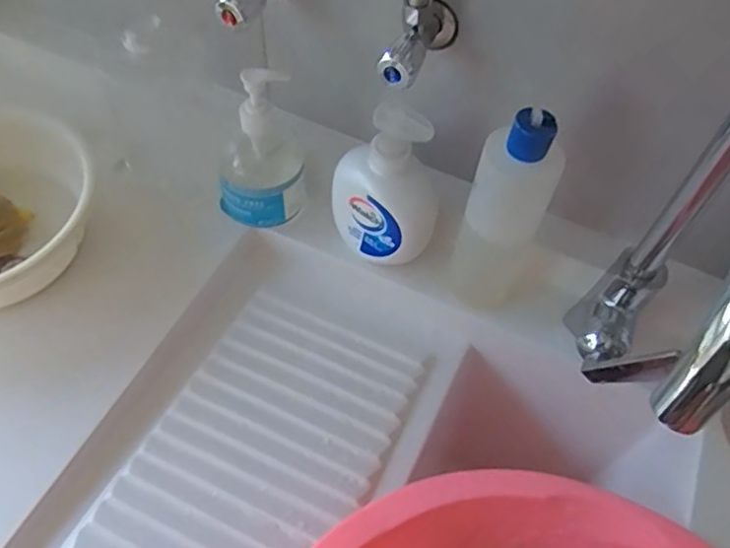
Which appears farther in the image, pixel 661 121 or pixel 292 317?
pixel 292 317

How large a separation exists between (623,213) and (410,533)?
33.7 centimetres

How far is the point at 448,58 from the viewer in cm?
54.6

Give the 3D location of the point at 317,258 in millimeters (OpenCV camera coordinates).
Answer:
(-49, -16, 647)

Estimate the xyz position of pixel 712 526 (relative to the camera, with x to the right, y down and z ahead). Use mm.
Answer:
(293, 213, 526)

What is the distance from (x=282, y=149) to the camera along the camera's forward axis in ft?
1.952

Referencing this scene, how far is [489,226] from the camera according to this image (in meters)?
0.541

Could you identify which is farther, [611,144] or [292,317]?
[292,317]

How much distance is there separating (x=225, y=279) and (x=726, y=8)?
48.8 cm

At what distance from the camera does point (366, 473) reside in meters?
0.534

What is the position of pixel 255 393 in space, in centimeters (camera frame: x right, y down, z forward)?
(-10.0, 11.0, 57.2)

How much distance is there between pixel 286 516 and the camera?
507mm

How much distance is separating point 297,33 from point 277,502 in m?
0.441

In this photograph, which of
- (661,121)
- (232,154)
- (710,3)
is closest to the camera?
(710,3)

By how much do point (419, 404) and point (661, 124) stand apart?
0.324 m

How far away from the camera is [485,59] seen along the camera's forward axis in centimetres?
54.8

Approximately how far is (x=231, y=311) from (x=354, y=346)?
127mm

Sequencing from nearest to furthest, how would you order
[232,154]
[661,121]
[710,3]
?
[710,3], [661,121], [232,154]

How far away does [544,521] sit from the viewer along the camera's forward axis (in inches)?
19.16

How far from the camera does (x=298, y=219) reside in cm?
65.7

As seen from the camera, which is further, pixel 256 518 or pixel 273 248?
pixel 273 248

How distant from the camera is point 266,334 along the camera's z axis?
0.616 metres

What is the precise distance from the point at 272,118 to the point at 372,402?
0.277 m
